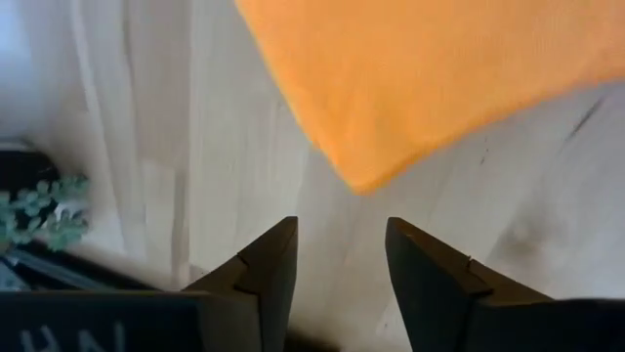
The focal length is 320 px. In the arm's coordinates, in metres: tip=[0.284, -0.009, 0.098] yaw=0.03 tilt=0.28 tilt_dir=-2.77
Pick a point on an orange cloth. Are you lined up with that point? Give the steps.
Orange cloth: at (400, 71)
Where the gripper would land: (372, 146)
Error right in the picture ≈ 0.011 m
Error up in the picture ≈ 0.044 m
Picture right, in the arm's axes = (cos(yaw), sin(yaw)) = (cos(0.03), sin(0.03)) = (1.000, 0.030)
Picture up, in the arm's axes = (-sin(yaw), cos(yaw)) = (-0.030, 1.000)
Move = error right × picture right + error up × picture up = 0.011 × (1.000, 0.030) + 0.044 × (-0.030, 1.000) = (0.010, 0.044) m
Target = tip + move = (0.284, -0.009) + (0.010, 0.044) = (0.294, 0.035) m
Length of the move = √(0.010² + 0.044²) = 0.045 m
Lined up (within 0.02 m)? 0.045 ≥ 0.02, so no
